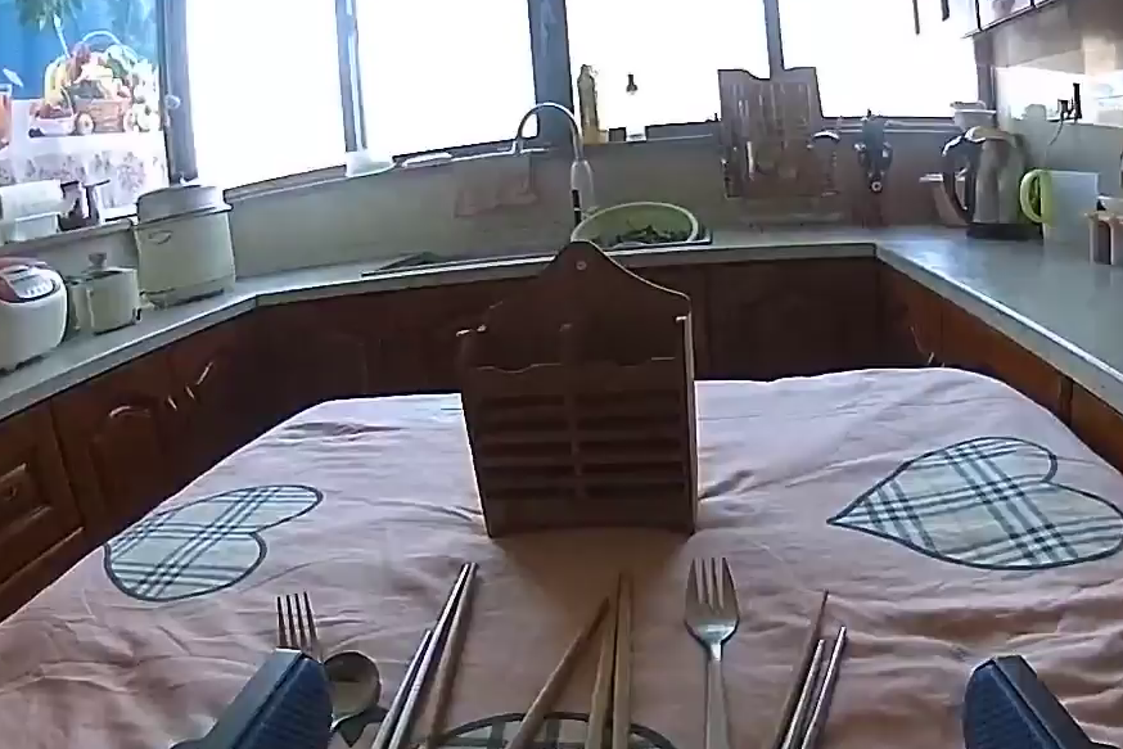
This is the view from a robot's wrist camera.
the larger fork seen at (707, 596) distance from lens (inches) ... 16.5
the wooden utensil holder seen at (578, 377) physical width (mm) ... 146
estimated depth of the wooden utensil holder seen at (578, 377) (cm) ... 48.1
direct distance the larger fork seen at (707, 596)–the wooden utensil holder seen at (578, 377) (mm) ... 155
